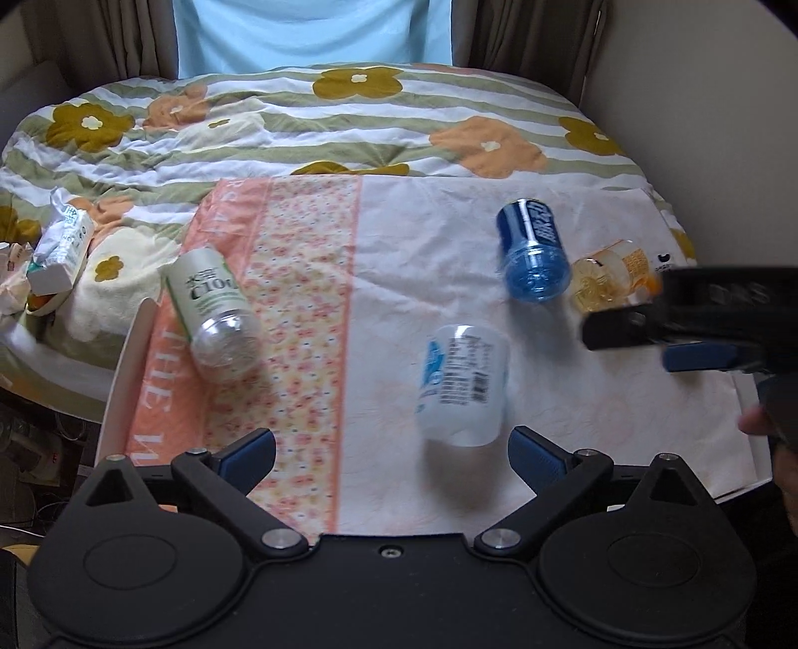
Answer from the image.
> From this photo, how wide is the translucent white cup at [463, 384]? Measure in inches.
Something like 2.4 in.
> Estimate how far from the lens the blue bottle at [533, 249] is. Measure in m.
Estimated at 0.297 m.
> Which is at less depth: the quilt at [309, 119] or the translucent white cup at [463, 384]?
The translucent white cup is nearer the lens.
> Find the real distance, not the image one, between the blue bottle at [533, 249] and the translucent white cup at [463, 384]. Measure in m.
That's roughly 0.146 m.
